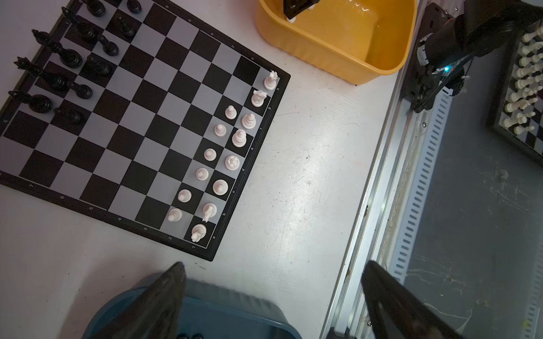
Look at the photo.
> In the direction the gripper is pointing, how far off is the flat black-and-grey checked chessboard at column 132, row 117?
around 185 mm
> Which way should you move, and how far in each direction, so you point directly at the flat black-and-grey checked chessboard at column 132, row 117?
176 mm to the left and 31 mm up
